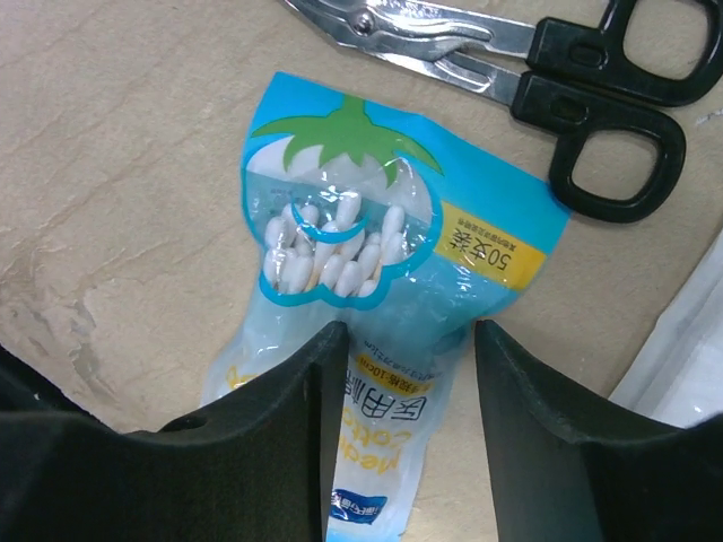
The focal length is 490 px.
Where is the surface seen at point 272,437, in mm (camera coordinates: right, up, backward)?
(-13, -25, -74)

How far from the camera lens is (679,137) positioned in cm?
11.8

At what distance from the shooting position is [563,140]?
4.95 inches

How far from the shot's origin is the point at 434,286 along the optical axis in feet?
0.43

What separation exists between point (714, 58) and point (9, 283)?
234mm

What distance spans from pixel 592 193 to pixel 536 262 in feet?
0.08

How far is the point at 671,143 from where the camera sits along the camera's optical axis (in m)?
0.12

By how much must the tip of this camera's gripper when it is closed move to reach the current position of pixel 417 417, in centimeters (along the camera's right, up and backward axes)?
(0.3, -2.9, -0.6)

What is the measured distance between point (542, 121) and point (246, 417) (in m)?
0.10

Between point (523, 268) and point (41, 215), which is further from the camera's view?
point (41, 215)

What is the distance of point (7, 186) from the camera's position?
17.6 cm

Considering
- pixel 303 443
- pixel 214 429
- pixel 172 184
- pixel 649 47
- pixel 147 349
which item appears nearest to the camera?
pixel 214 429

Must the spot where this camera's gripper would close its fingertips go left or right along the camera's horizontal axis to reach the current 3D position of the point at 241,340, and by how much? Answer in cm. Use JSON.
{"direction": "left", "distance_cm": 5.4}

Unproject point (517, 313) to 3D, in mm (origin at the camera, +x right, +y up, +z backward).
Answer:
(49, -13, -148)

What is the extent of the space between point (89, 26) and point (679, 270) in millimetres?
185

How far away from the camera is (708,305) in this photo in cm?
12.9

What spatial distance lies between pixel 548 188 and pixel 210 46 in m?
0.10

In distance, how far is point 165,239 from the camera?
169 millimetres

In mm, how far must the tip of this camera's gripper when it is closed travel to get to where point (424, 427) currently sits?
35

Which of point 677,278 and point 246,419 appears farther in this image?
point 677,278

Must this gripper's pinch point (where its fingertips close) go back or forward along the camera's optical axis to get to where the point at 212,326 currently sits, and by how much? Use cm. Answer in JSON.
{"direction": "forward", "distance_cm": 2.7}

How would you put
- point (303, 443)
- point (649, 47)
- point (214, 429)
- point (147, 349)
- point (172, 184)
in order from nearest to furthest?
point (214, 429), point (303, 443), point (649, 47), point (172, 184), point (147, 349)

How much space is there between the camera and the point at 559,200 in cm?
13.1

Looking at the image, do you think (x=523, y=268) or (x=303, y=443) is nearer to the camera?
(x=303, y=443)

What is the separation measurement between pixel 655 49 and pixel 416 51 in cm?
6.1

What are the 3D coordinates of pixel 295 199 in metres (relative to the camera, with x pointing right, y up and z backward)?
(-0.018, 0.019, -0.137)

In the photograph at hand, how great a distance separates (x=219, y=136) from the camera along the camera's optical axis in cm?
15.3
